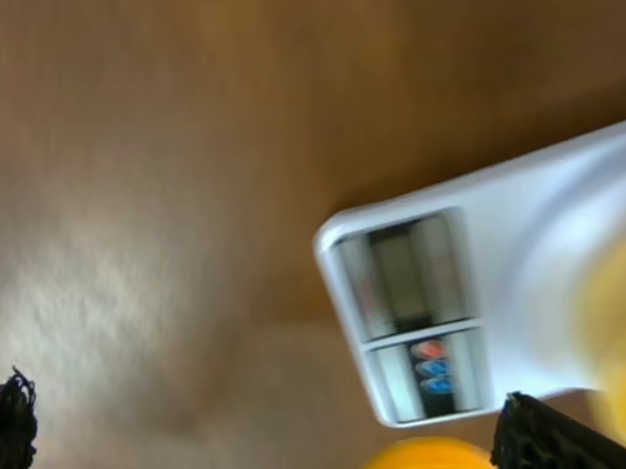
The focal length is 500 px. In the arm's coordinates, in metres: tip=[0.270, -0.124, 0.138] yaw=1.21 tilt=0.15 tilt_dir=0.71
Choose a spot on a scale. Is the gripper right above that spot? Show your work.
Scale: at (454, 263)
Going straight down, the gripper lands at: (229, 152)
Gap right in the image ≈ 0.104 m
Gap up in the image ≈ -0.048 m
Image right, in the arm's axes = (cos(yaw), sin(yaw)) = (cos(1.21), sin(1.21)) = (0.353, 0.936)
Image up, in the arm's axes = (-sin(yaw), cos(yaw)) = (-0.936, 0.353)
Move = gap right × image right + gap up × image up = 0.104 × (0.353, 0.936) + (-0.048) × (-0.936, 0.353) = (0.082, 0.080) m
Target = tip + move = (0.270, -0.124) + (0.082, 0.080) = (0.352, -0.044) m
Length of the move = √(0.082² + 0.080²) = 0.115 m
Lined up (within 0.02 m)? 0.115 ≥ 0.02, so no
